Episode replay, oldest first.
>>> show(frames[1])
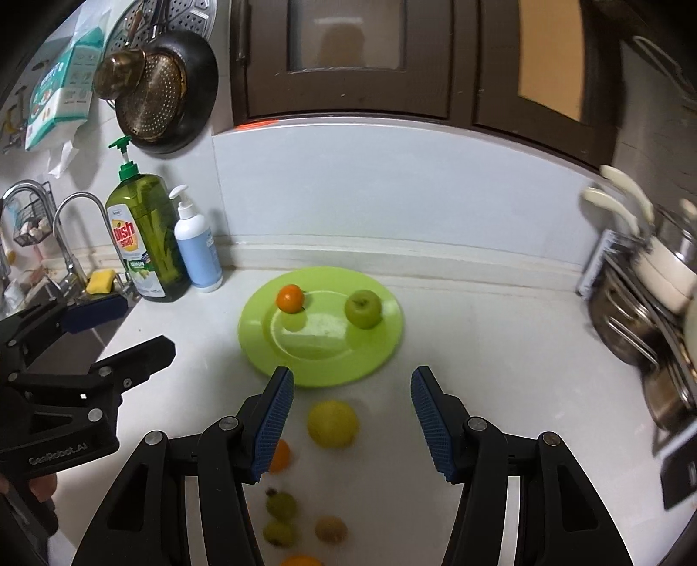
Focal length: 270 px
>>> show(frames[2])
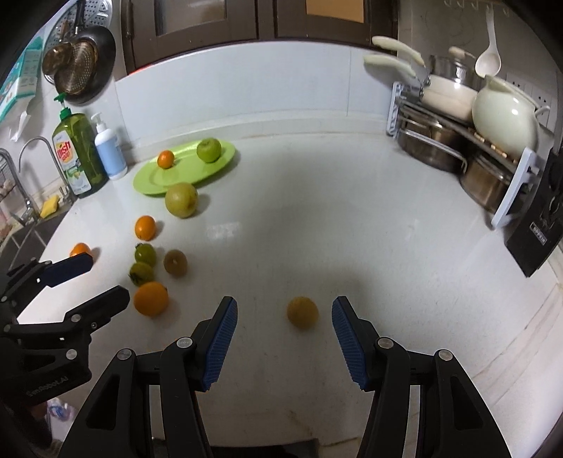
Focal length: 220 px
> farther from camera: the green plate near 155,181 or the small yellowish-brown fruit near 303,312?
The green plate
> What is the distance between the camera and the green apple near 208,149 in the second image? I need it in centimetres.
36.5 centimetres
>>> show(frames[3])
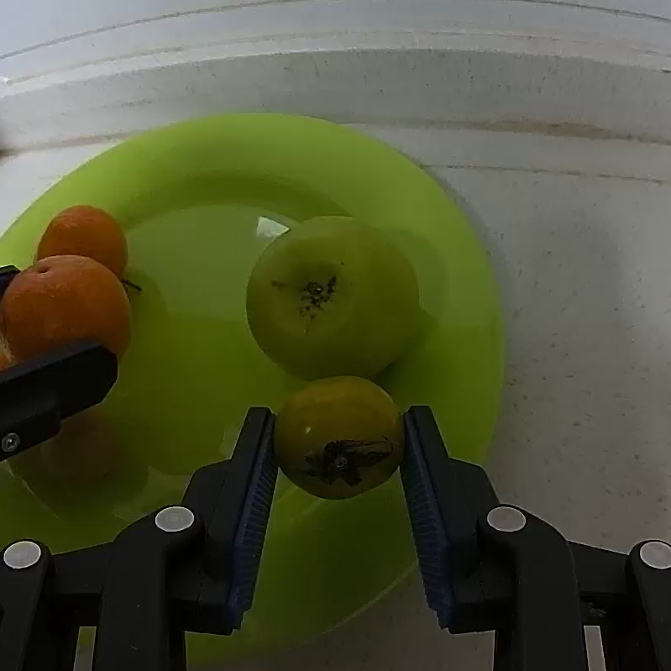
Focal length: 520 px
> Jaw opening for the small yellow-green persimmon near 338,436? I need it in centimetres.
2.9 centimetres
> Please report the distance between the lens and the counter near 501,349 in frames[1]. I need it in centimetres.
33.8 centimetres
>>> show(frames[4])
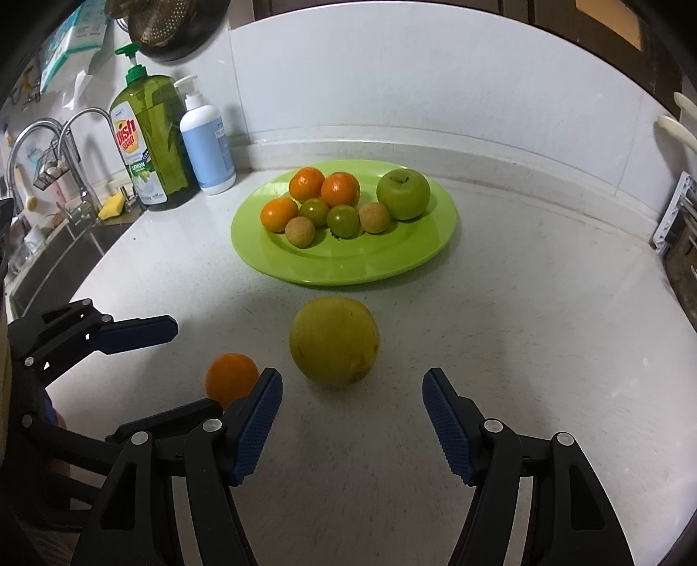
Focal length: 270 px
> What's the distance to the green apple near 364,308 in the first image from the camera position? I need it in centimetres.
33.3 centimetres
